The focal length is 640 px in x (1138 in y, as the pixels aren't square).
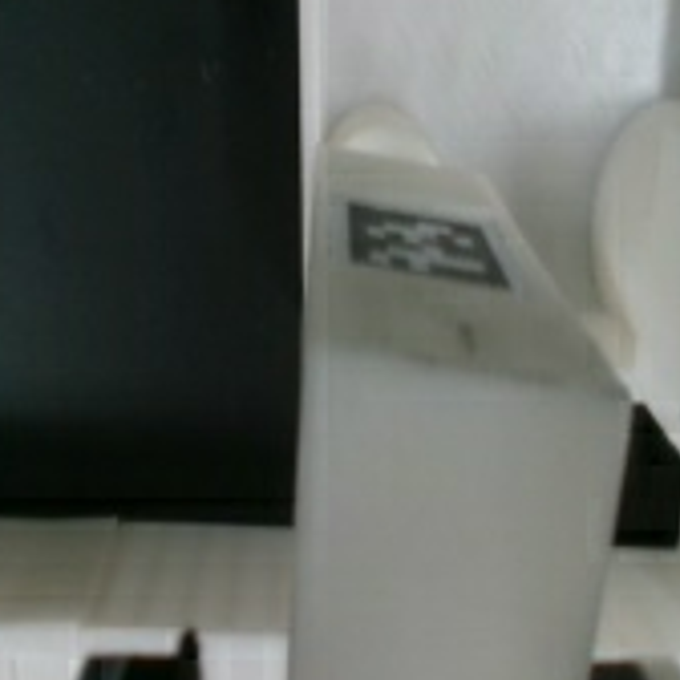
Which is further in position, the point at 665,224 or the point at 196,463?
the point at 196,463

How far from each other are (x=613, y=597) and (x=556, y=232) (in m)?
0.052

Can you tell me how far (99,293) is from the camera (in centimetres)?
15.8

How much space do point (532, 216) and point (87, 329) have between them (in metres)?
0.111

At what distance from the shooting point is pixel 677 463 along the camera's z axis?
0.553ft

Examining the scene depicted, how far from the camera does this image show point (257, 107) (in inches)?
5.96

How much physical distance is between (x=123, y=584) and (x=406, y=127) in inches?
3.56

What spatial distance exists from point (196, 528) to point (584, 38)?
4.60 inches

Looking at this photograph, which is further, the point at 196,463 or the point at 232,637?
the point at 196,463

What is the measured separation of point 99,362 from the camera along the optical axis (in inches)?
6.34

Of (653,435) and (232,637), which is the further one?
(653,435)

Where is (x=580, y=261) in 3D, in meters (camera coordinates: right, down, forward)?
(0.059, -0.011, 0.158)

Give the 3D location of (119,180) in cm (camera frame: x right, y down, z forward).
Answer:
(-5.3, -2.2, 15.3)

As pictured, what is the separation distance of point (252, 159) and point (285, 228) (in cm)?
1.2

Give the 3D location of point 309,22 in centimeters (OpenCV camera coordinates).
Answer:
(-0.7, -4.1, 14.7)

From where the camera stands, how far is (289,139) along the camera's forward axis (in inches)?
6.02

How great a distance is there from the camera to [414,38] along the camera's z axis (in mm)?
148

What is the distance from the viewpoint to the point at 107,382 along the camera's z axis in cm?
16.2

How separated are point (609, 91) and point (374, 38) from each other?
0.056 meters

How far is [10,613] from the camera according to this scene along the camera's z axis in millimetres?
142

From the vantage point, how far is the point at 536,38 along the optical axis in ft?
0.490
